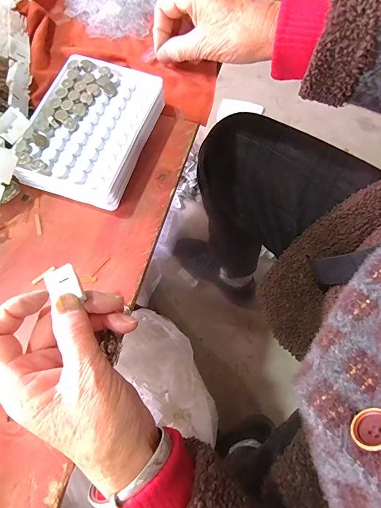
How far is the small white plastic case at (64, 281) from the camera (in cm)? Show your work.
Edge pixels: (66, 263), (83, 302)
Real size ≈ 2.8 cm
Apparent size = sqrt((83 - 66)^2 + (302 - 263)^2) = 43 px
Focal length ≈ 310 px
Depth = focal length * real size / apparent size = 310 * 2.8 / 43 = 20.2 cm
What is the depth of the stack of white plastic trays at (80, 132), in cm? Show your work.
Edge pixels: (117, 64), (57, 194)
Real size ≈ 13.1 cm
Apparent size = sqrt((117 - 57)^2 + (194 - 64)^2) = 143 px
Depth = focal length * real size / apparent size = 310 * 13.1 / 143 = 28.4 cm
